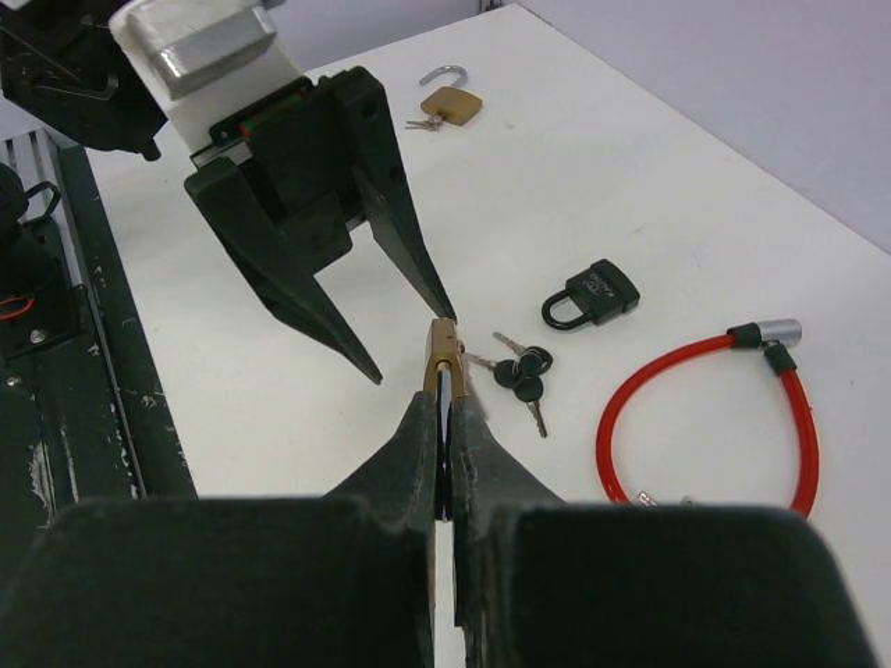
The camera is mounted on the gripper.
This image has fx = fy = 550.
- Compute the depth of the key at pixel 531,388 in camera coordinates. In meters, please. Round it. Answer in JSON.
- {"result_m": 0.48}
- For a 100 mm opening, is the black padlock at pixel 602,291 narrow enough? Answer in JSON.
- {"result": true}
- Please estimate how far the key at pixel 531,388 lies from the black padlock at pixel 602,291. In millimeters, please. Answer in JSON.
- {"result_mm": 120}
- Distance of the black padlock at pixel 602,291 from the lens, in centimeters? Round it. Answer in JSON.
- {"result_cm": 51}
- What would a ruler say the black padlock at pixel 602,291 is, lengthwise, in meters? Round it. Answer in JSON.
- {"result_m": 0.09}
